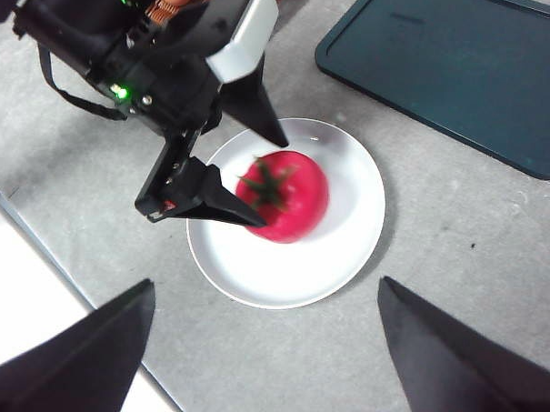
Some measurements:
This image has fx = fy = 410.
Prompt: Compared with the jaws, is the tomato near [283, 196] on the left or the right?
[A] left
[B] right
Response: B

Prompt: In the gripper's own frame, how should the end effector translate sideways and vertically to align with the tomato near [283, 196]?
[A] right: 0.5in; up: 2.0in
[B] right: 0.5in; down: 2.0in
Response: B

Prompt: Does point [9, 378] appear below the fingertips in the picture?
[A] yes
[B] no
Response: A

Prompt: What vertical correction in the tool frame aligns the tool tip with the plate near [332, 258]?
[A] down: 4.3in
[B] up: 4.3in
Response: A

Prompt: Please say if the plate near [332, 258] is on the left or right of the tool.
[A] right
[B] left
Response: A

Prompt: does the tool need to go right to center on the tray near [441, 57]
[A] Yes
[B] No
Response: A

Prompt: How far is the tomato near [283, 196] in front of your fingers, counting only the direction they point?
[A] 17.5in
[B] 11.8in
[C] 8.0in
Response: C

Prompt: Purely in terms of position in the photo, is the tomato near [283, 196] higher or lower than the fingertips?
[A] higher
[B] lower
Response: A

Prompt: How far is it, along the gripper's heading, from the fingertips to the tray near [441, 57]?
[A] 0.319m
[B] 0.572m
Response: A

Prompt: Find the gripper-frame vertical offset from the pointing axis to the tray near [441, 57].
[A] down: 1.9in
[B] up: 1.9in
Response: B

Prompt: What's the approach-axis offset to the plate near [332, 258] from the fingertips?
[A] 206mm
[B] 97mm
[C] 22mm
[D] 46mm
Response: A

